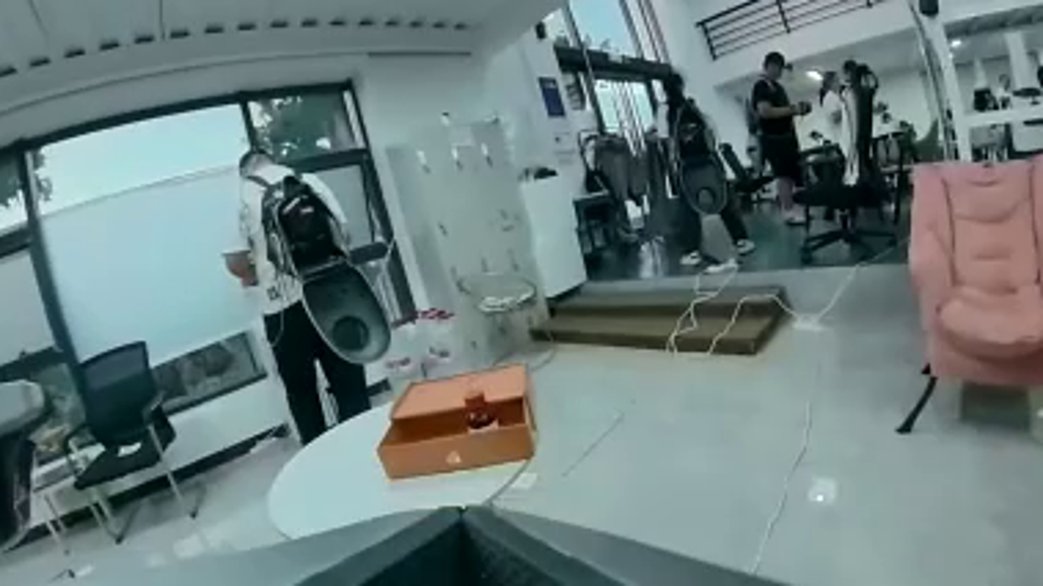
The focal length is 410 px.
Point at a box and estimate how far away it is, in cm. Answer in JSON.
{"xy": [455, 422], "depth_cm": 71.5}
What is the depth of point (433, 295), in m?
3.376
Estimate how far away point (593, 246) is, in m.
4.655
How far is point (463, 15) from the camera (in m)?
3.366
